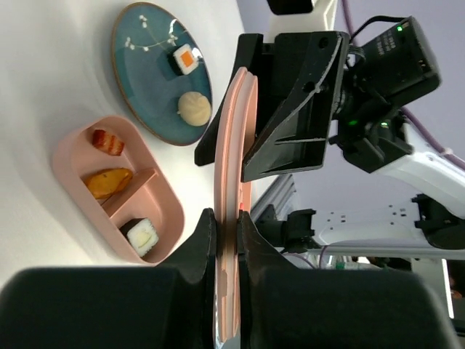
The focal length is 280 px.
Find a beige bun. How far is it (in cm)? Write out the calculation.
Location: (194, 107)
Opposite edges: (194, 91), (194, 126)
Apparent size = 126 − 91 = 35 px
Actual size ≈ 5.6 cm
Distance from the camera = focal length × actual size / apparent size = 280 × 5.6 / 35 = 44.8 cm
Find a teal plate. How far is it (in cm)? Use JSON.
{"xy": [147, 34], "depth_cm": 42.4}
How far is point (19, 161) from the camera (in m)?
0.274
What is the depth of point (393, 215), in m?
0.499
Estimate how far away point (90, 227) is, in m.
0.328
